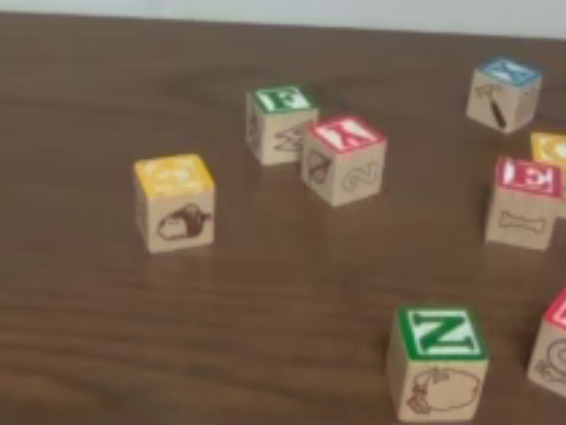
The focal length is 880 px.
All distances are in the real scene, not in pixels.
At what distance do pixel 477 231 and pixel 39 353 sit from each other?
0.207 meters

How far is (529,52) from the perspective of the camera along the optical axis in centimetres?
59.4

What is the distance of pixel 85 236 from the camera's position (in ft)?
1.312

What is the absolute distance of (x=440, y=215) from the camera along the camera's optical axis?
0.429m

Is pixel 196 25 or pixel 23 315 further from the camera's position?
pixel 196 25

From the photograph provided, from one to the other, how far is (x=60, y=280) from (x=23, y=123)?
139mm

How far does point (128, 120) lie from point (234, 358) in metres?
0.193

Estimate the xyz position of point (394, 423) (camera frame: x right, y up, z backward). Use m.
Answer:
(0.040, -0.076, -0.319)

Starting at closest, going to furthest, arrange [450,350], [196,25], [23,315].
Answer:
1. [450,350]
2. [23,315]
3. [196,25]

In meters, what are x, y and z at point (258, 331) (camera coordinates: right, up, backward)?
(-0.010, -0.047, -0.355)

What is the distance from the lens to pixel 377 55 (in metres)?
0.580

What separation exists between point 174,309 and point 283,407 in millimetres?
67

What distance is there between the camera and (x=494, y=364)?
34.6 cm

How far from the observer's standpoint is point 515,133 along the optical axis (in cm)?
50.0

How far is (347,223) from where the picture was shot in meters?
0.418

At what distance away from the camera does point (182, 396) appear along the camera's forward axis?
0.325 meters

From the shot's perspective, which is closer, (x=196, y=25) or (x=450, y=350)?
(x=450, y=350)

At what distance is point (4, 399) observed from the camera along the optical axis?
320mm

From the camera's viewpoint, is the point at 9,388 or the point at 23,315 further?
the point at 23,315

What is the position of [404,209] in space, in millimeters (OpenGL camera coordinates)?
(60, 2, -432)

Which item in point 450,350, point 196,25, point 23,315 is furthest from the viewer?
point 196,25

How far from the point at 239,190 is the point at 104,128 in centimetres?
9.2

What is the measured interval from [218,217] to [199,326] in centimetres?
7.5
